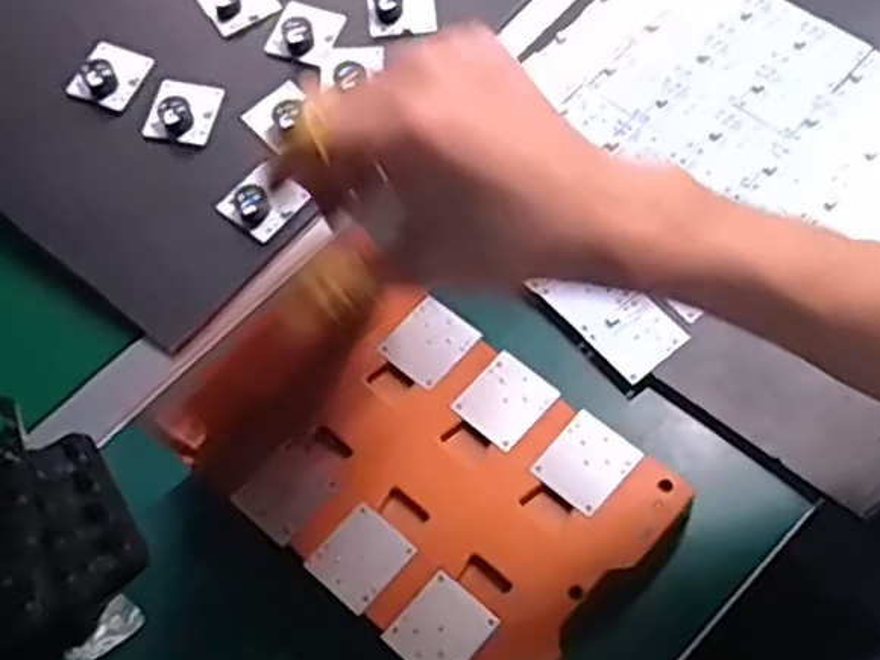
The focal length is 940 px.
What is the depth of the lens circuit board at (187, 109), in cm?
67.4
